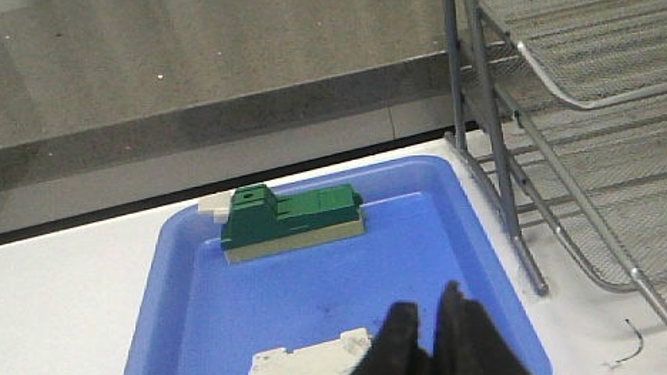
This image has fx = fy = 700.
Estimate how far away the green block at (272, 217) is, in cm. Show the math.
Real size ~ 11.7 cm
Edge pixels: (222, 228), (360, 200)
Size in pixels = sqrt((360 - 222)**2 + (228 - 200)**2) = 141 px
Depth = focal length * real size / size in pixels = 700 * 11.7 / 141 = 58.1 cm
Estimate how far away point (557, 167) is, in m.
0.431
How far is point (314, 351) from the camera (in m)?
0.436
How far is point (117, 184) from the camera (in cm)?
69.3
